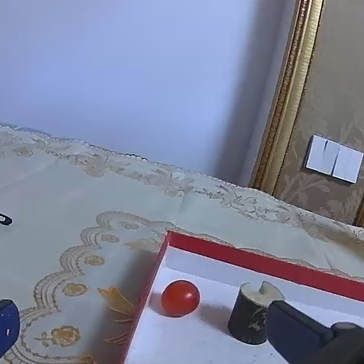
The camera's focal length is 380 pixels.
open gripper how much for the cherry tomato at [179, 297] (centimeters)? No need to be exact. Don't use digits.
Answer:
three centimetres
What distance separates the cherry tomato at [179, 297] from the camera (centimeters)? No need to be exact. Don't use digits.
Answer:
twenty-six centimetres
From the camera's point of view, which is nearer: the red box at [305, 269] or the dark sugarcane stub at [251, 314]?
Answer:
the dark sugarcane stub
